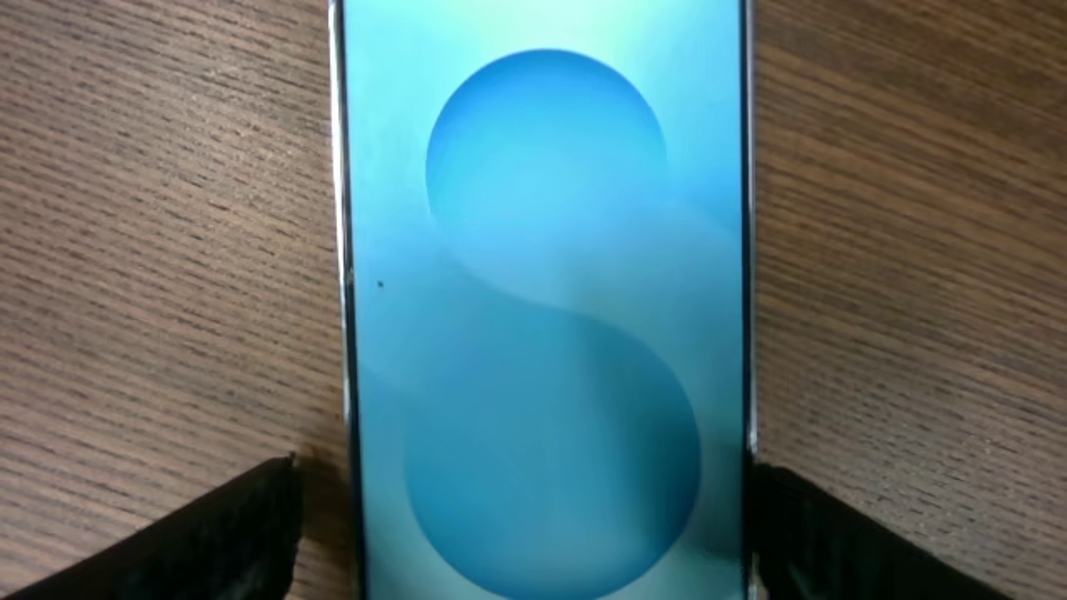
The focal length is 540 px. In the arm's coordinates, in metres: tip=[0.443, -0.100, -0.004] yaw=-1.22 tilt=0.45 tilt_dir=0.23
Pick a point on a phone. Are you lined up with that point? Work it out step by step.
Phone: at (542, 159)
Where the gripper would land: (529, 493)
Gap right in the image: about 0.002 m
Gap up in the image: about 0.057 m
Image right, in the arm's axes = (cos(yaw), sin(yaw)) = (cos(-1.22), sin(-1.22)) = (0.344, -0.939)
Image up, in the arm's axes = (-sin(yaw), cos(yaw)) = (0.939, 0.344)
Move = gap right * image right + gap up * image up = 0.002 * (0.344, -0.939) + 0.057 * (0.939, 0.344) = (0.054, 0.018) m
New position = tip + move = (0.443, -0.100) + (0.054, 0.018) = (0.497, -0.082) m
Length of the move = sqrt(0.054^2 + 0.018^2) = 0.057 m
Lined up (within 0.02 m)? 0.057 >= 0.02, so no
